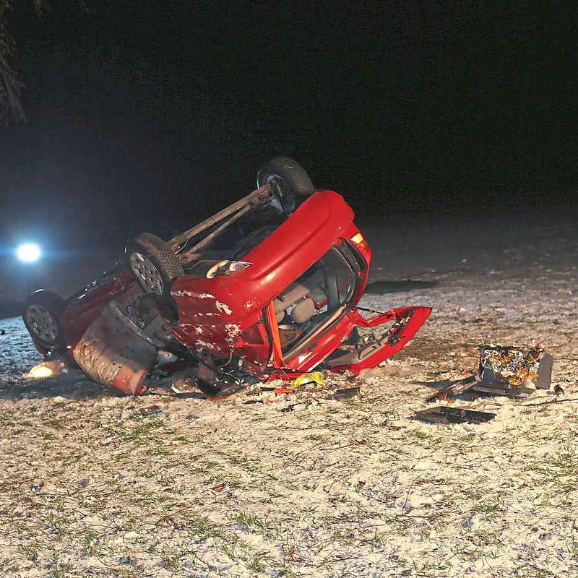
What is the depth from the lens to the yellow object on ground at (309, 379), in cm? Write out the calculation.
Edge pixels: (289, 382), (325, 377)
Real span across the view ≈ 30.2 cm
Span in pixels = sqrt((325 - 289)^2 + (382 - 377)^2) = 36 px
Focal length ≈ 830 px
Depth = focal length * real span / span in pixels = 830 * 30.2 / 36 = 696.3 cm
